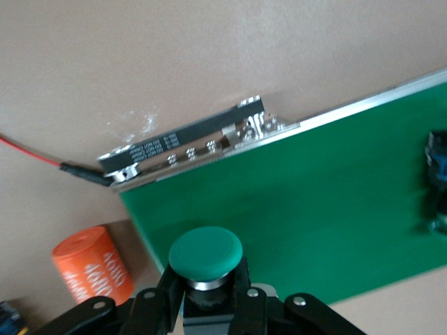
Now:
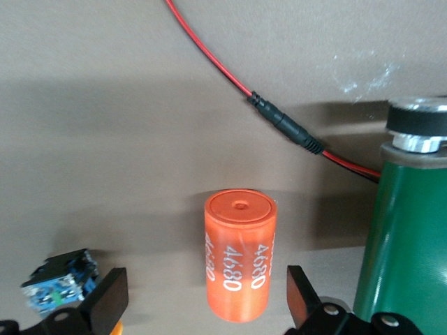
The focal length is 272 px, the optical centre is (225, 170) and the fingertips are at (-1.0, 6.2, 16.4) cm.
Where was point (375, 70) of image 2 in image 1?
[140, 121]
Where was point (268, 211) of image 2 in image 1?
[100, 234]
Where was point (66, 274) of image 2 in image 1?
out of view
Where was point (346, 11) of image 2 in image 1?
[98, 95]
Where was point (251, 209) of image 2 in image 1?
[88, 238]
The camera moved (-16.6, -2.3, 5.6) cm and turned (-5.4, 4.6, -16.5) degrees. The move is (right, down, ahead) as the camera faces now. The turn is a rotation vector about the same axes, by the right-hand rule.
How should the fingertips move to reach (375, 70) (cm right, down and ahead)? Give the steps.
In image 1: (140, 121)
Lens distortion: small
Without the rotation = (140, 121) rotated by (5.4, -4.6, 16.5) degrees = (135, 66)
Parallax in x = 135 - 375 = -240 px
Pixels from centre = 135 - 225 = -90 px
Depth = (focal length × move right - pixels from centre × move ahead) / parallax = (272 × (-16.6) - (-90) × 5.6) / (-240) = (-4515.2 - (-504)) / (-240) = -4011.2 / (-240) = 16.7 cm
Right of the camera ≈ 9.3 cm
Down from the camera ≈ -6.3 cm
From the fingertips = (right, down, depth) - fingertips = (9.3, -6.3, 16.7) - (-1.0, 6.2, 16.4) = (10.3, -12.5, 0.3) cm
Between the fingers? no
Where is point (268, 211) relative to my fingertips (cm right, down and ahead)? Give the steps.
In image 1: (100, 234)
Lens distortion: small
Without the rotation = (100, 234) rotated by (5.4, -4.6, 16.5) degrees = (64, 168)
Parallax in x = 64 - 268 = -204 px
Pixels from centre = 64 - 225 = -161 px
Depth = (focal length × move right - pixels from centre × move ahead) / parallax = (272 × (-16.6) - (-161) × 5.6) / (-204) = (-4515.2 - (-901.6)) / (-204) = -3613.6 / (-204) = 17.7 cm
Right of the camera = (x - centre x) × depth / focal length = (268 - 225) × 17.7 / 272 = 2.8 cm
Down from the camera = (y - centre y) × depth / focal length = (211 - 170) × 17.7 / 272 = 2.7 cm
From the fingertips = (right, down, depth) - fingertips = (2.8, 2.7, 17.7) - (-1.0, 6.2, 16.4) = (3.8, -3.5, 1.3) cm
Between the fingers? no
